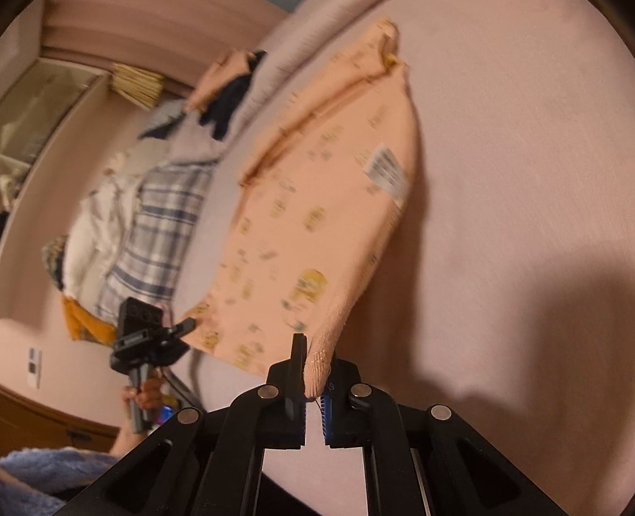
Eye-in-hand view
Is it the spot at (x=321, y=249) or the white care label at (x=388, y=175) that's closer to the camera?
white care label at (x=388, y=175)
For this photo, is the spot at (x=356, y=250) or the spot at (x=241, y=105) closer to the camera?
spot at (x=356, y=250)
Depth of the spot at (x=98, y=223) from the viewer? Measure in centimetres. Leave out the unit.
85.2
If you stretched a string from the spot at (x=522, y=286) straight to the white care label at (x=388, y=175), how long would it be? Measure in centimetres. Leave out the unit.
8.8
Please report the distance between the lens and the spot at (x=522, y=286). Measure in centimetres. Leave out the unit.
8.0
